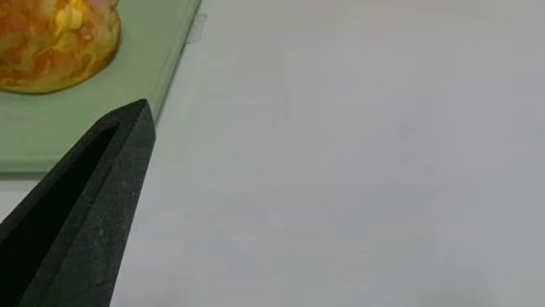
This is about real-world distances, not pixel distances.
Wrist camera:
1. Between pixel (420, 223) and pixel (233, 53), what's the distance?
approx. 146 mm
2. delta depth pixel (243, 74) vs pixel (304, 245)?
approx. 84 mm
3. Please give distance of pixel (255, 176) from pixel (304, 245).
approx. 43 mm
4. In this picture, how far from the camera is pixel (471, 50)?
approx. 315 mm
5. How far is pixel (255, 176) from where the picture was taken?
approx. 264 mm
